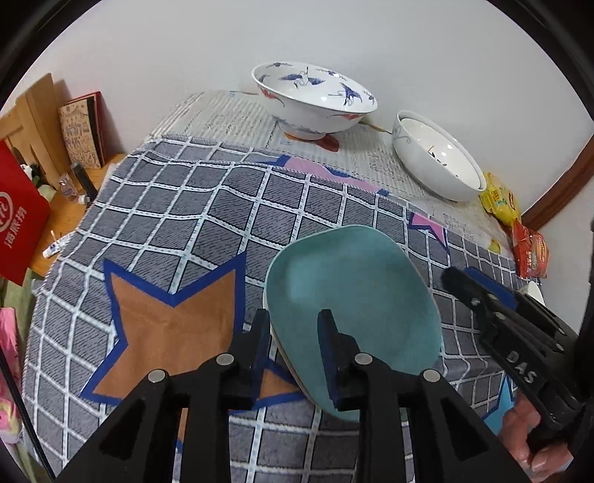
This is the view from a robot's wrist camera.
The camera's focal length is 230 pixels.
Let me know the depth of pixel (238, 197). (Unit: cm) ~21.0 centimetres
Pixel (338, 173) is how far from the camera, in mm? ~260 millimetres
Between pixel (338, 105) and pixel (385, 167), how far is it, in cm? ~13.1 centimetres
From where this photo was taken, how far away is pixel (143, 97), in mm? ~326 millimetres
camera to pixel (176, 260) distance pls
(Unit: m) ~0.161 metres
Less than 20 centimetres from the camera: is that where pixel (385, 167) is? no
